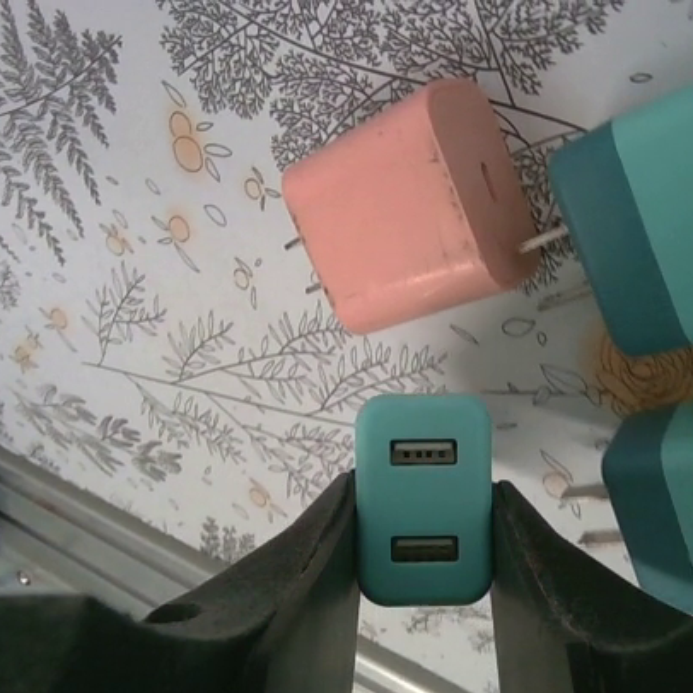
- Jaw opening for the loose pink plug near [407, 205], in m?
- around 0.048 meters
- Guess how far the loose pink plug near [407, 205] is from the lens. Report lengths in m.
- around 0.132 meters
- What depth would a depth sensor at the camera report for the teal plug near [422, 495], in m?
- around 0.128 meters
